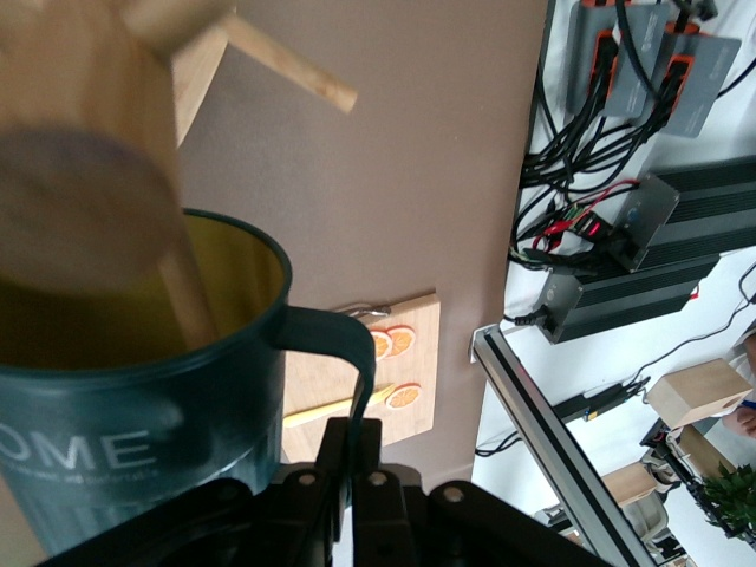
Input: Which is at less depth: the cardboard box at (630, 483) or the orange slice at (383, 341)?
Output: The orange slice.
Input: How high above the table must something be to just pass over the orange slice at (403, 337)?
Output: Around 21 millimeters.
